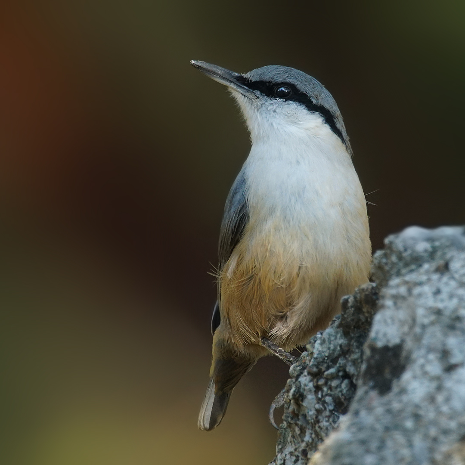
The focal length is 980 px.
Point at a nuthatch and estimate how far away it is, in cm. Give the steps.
Position in the image: (282, 227)
Edge pixels: (215, 426), (305, 73)
Size in pixels = √((305 - 215)² + (426 - 73)²) = 364 px
True size ≈ 12.0 cm
Distance = focal length · true size / size in pixels = 980 · 12.0 / 364 = 32.3 cm
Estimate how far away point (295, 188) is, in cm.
31.2
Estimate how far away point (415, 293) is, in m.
0.215
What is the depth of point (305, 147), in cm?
32.4
